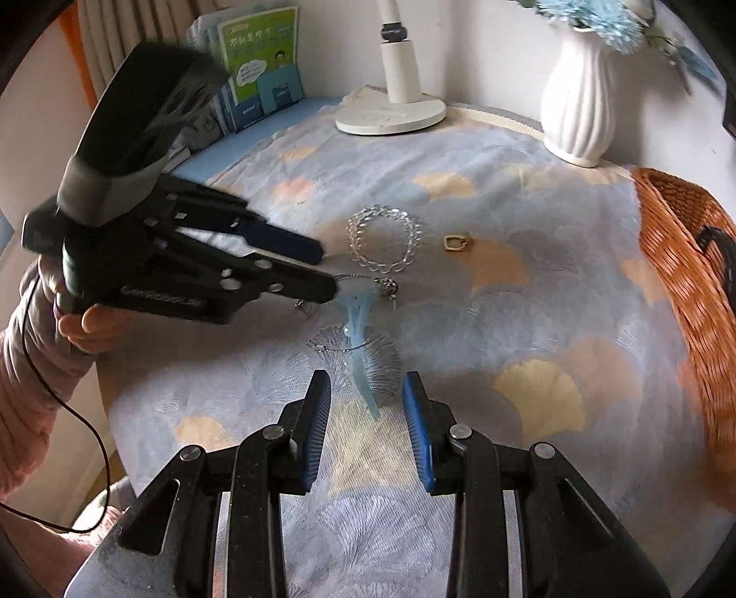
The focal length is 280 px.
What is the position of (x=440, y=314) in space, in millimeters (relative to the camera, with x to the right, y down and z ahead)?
(42, 5, 157)

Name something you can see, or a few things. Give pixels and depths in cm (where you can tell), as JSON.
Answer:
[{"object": "wicker basket", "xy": [690, 258]}, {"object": "pale blue hair clip", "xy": [361, 350], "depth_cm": 15.2}]

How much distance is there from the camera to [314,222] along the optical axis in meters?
0.221

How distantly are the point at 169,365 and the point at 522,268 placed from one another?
253mm

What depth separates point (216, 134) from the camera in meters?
0.459

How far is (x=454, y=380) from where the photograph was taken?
134 millimetres

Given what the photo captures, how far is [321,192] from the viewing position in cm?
24.6

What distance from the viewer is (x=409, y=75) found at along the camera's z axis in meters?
0.297

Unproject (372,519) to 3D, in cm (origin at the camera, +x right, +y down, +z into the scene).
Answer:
(0.3, 9.6, 10.1)

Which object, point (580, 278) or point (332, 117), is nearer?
point (580, 278)

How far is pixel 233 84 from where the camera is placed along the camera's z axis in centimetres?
38.8

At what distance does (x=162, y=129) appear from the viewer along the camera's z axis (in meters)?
0.077

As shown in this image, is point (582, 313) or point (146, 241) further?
point (582, 313)

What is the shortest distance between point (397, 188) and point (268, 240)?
0.124 m

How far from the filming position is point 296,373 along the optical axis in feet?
0.492

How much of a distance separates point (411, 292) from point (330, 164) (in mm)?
193

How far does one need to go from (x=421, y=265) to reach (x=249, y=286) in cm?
10.8

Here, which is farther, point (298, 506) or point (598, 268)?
point (598, 268)
